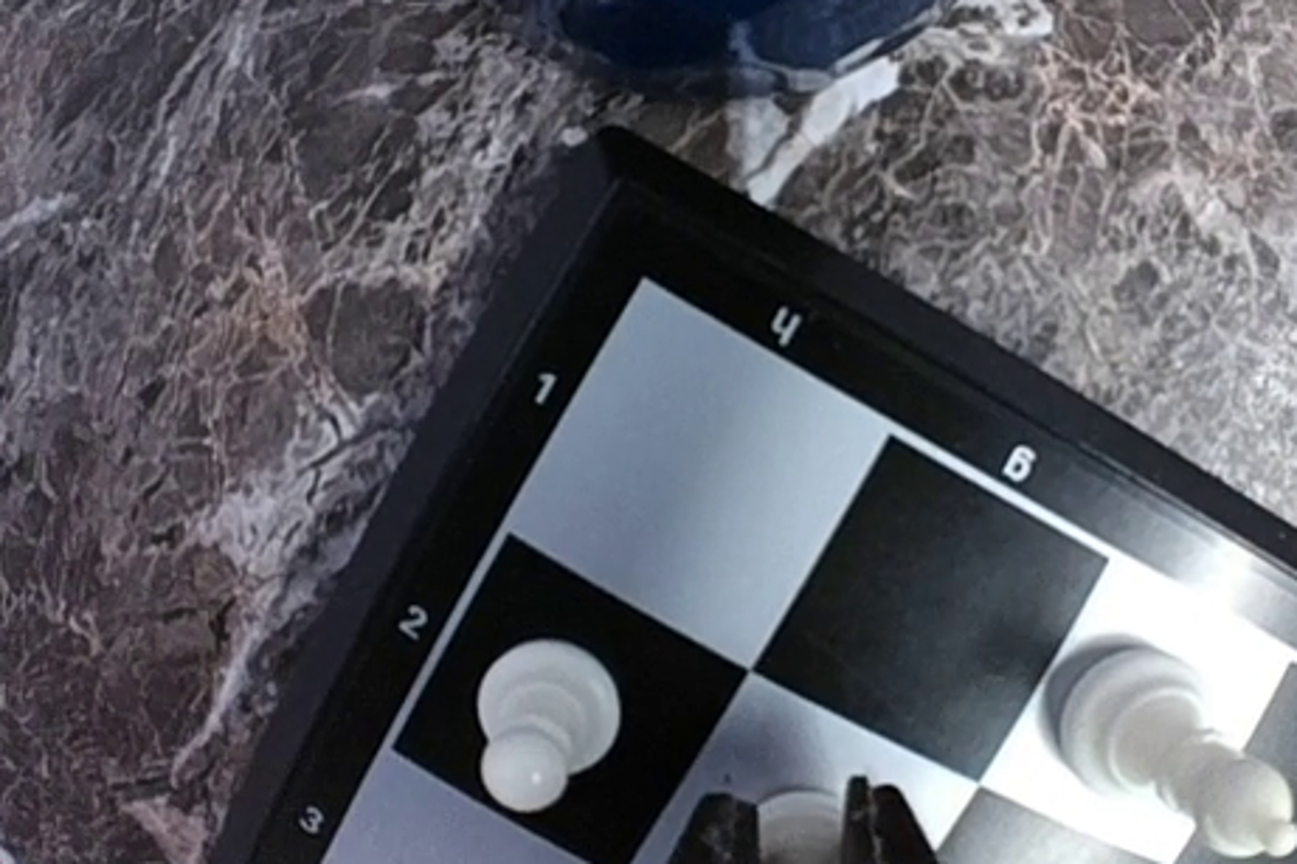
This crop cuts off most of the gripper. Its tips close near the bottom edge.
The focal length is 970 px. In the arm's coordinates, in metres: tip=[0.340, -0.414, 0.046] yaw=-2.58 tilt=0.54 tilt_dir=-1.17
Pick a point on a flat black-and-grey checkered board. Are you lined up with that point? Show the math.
Flat black-and-grey checkered board: pixel (696, 460)
Going straight down, the gripper lands at: (794, 790)
Offset right in the image ≈ -0.010 m
Offset up in the image ≈ 0.040 m
Image right, in the arm's axes = (cos(yaw), sin(yaw)) = (cos(-2.58), sin(-2.58)) = (-0.846, -0.533)
Image up, in the arm's axes = (-sin(yaw), cos(yaw)) = (0.533, -0.846)
Move = offset right × image right + offset up × image up = -0.010 × (-0.846, -0.533) + 0.040 × (0.533, -0.846) = (0.030, -0.029) m
Goal = tip + move = (0.340, -0.414) + (0.030, -0.029) = (0.370, -0.443) m
Length of the move = √(0.030² + (-0.029)²) = 0.042 m
Lined up (within 0.02 m)? 0.042 ≥ 0.02, so no
